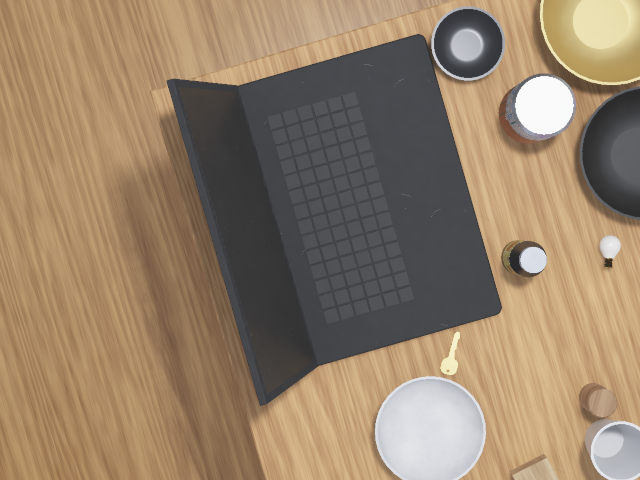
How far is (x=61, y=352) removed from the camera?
2.383 m

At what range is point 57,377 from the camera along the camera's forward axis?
2.384m

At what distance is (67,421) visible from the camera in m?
2.385

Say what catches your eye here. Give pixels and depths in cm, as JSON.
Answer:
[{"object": "bowl", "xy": [468, 43], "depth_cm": 152.5}, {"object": "cylinder", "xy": [598, 400], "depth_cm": 148.1}]

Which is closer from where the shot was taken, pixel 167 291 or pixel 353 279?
pixel 353 279

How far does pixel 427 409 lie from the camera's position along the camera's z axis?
153.2 cm

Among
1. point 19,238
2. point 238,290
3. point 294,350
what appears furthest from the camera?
point 19,238

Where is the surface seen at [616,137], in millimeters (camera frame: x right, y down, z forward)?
(364, -126, 1526)

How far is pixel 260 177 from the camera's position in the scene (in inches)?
59.18

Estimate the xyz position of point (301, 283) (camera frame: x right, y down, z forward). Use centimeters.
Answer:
(-2.3, 5.3, 152.1)

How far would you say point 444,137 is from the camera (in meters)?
1.519

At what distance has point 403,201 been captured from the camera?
152.0 centimetres

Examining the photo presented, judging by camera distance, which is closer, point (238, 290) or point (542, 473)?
point (238, 290)

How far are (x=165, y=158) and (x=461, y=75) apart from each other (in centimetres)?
98.6

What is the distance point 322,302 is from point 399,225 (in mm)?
133

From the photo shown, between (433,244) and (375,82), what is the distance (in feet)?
0.688

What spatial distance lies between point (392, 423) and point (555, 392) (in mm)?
205

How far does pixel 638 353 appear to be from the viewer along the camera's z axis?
60.42 inches
